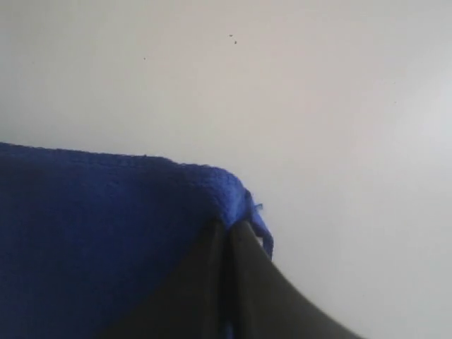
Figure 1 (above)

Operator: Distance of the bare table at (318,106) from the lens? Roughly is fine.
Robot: Maybe 223 mm.
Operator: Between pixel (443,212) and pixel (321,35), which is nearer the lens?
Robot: Pixel (443,212), by the look of it.
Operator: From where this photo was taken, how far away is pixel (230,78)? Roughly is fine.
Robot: Pixel (230,78) sits about 234 mm away.
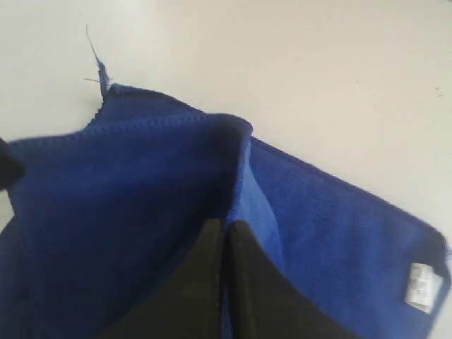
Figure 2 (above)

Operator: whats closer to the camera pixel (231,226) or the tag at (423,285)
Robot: Pretty sure it's pixel (231,226).
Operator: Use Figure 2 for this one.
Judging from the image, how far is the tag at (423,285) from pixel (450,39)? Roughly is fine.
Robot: Just about 205 mm.
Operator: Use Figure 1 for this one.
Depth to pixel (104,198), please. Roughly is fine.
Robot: Close to 155 mm.
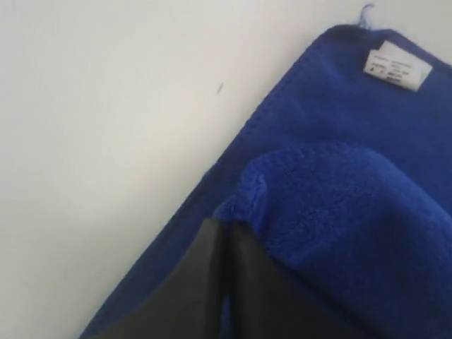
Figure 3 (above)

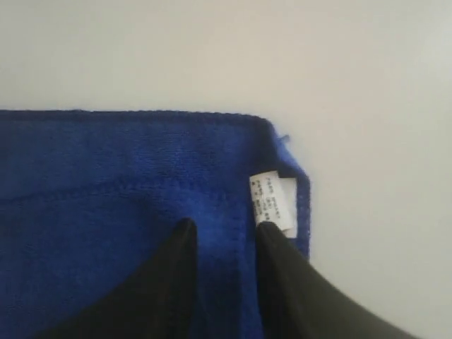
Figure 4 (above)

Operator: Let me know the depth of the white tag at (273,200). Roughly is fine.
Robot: About 145 mm from the camera.
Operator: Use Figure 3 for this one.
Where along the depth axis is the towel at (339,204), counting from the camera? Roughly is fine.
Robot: It's 159 mm away.
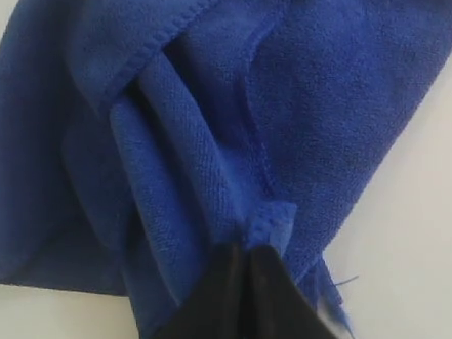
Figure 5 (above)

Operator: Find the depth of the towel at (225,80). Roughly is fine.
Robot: Maybe 204 mm.
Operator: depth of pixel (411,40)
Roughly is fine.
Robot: 228 mm, roughly.
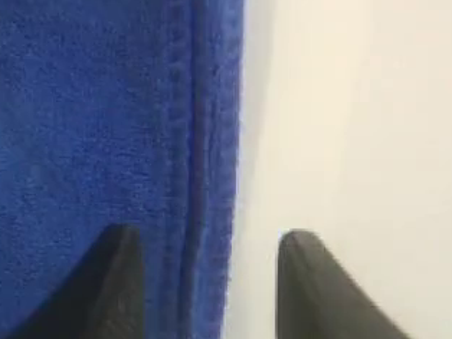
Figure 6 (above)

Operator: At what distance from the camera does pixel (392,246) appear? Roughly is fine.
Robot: That's 181 mm.
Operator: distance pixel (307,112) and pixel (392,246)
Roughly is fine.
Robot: Around 39 mm, point to point.
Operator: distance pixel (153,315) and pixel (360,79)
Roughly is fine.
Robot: About 77 mm apart.
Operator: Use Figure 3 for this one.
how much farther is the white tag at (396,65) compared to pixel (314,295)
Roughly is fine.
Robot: It's 24 mm deeper.
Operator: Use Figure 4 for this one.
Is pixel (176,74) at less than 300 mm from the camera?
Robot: yes
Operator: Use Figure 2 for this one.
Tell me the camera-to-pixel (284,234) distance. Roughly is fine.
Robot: That's 243 mm.
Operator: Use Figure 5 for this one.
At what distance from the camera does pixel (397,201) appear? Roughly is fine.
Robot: I'd say 226 mm.
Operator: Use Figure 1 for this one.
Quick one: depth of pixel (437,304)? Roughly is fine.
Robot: Close to 183 mm.
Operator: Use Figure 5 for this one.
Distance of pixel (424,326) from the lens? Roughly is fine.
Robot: Somewhere near 216 mm.
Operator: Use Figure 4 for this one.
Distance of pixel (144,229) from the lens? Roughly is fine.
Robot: Depth: 149 mm.
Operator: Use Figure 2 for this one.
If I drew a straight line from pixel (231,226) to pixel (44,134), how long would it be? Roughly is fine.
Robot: About 241 mm apart.
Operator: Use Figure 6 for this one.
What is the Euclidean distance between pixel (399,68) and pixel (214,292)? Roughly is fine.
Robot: The distance is about 73 mm.
